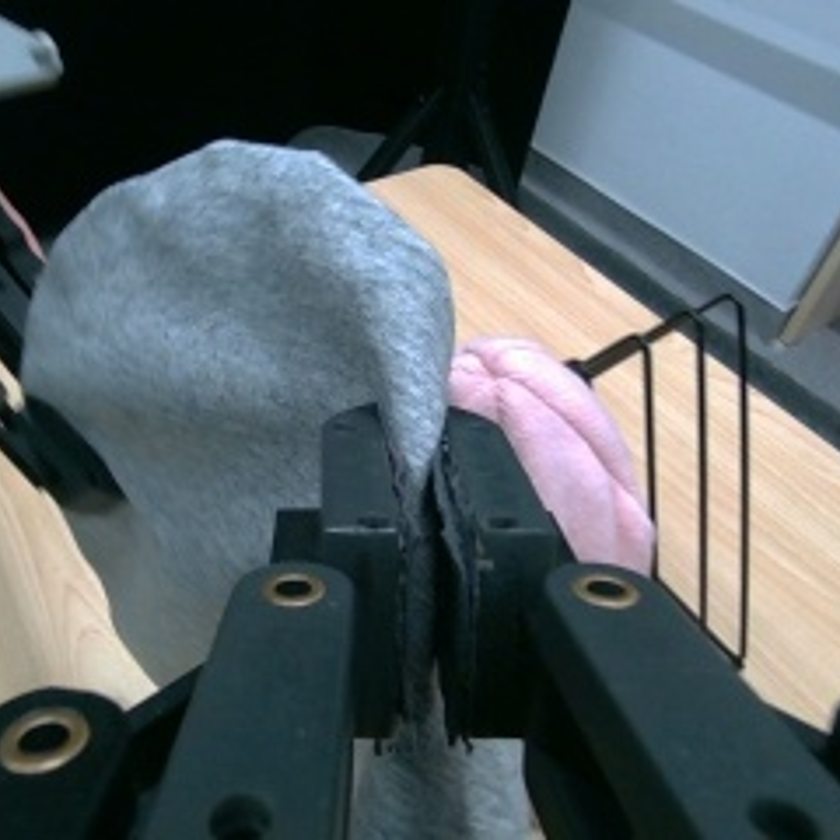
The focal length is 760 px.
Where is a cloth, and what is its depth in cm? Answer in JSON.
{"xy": [516, 386], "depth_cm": 25.2}
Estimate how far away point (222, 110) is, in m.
1.459
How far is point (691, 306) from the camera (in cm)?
156.2
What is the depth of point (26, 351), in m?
0.201
